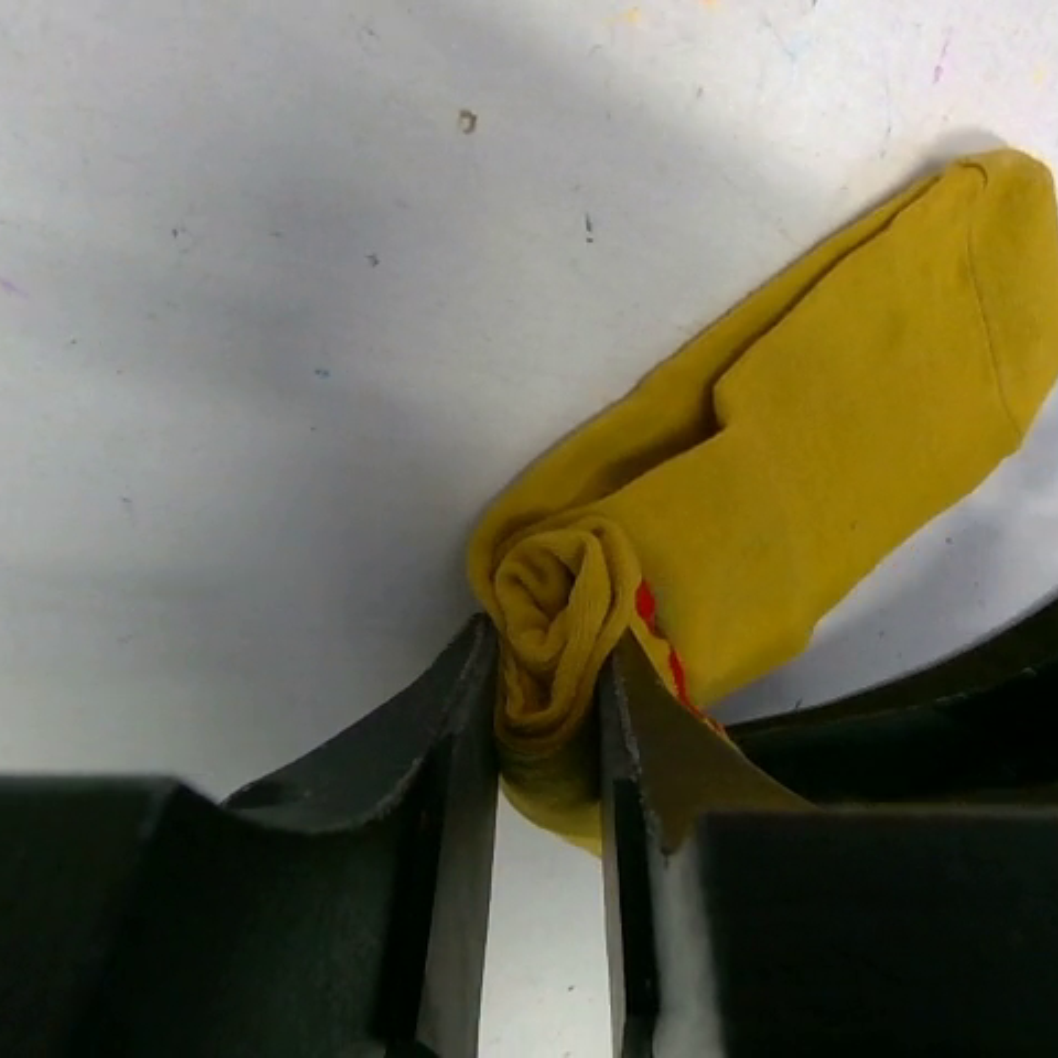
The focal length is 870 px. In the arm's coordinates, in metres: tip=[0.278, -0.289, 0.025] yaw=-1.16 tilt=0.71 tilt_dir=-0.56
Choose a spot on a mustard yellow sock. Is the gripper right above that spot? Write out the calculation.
Mustard yellow sock: pixel (704, 519)
Spot straight below the gripper: (510, 597)
Gap right in the image ~ 0.036 m
Gap up in the image ~ 0.010 m
Image right, in the arm's axes = (cos(yaw), sin(yaw)) = (cos(-1.16), sin(-1.16)) = (0.399, -0.917)
Image up, in the arm's axes = (-sin(yaw), cos(yaw)) = (0.917, 0.399)
Move = gap right * image right + gap up * image up = 0.036 * (0.399, -0.917) + 0.010 * (0.917, 0.399) = (0.024, -0.029) m
New position = tip + move = (0.278, -0.289) + (0.024, -0.029) = (0.302, -0.318) m
Distance to move = sqrt(0.024**2 + (-0.029)**2) = 0.038 m
Lined up (within 0.02 m)? 0.038 >= 0.02, so no
